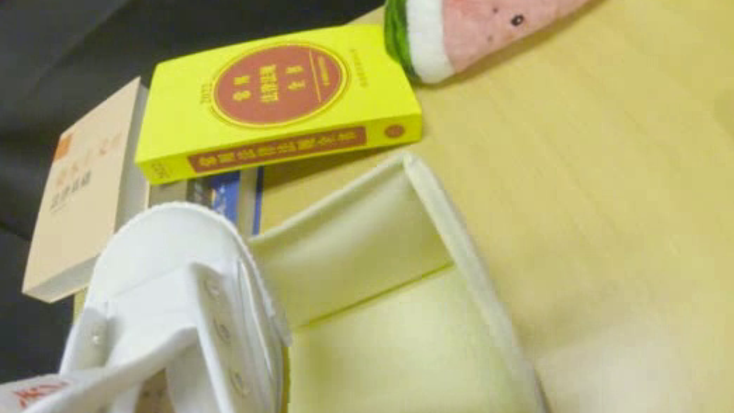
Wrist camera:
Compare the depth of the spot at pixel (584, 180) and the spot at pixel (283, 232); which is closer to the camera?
the spot at pixel (283, 232)
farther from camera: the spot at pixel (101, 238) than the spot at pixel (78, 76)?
no
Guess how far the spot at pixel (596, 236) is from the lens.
12.1 inches
